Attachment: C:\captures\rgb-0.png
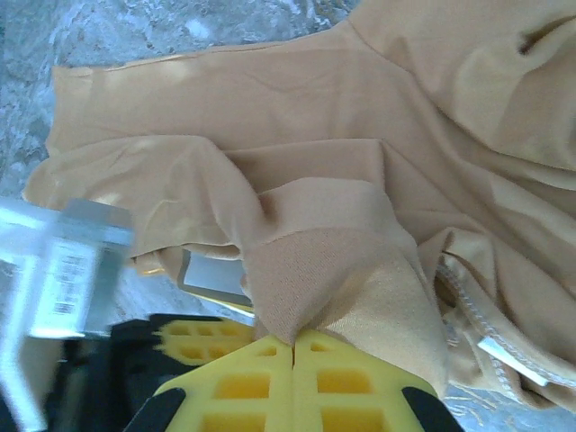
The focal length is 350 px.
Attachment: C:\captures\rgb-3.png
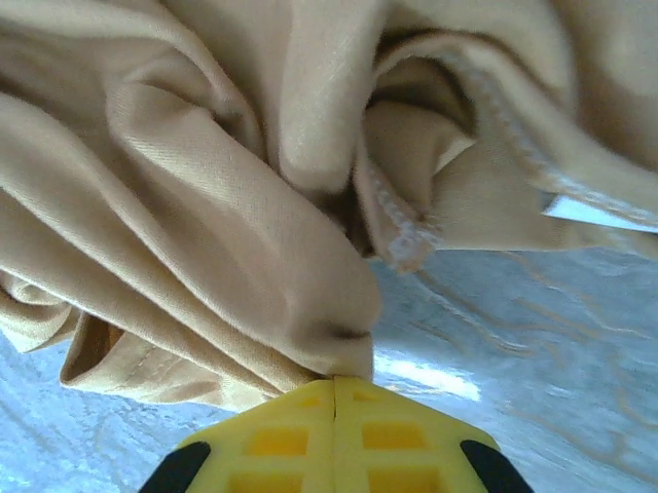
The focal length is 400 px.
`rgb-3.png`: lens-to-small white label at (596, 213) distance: 9 cm
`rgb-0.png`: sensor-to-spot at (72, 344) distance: 15 cm
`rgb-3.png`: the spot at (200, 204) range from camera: 8 cm
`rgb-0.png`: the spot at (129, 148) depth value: 30 cm
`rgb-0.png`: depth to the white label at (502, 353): 15 cm
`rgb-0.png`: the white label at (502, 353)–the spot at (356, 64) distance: 17 cm
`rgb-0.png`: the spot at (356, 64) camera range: 21 cm
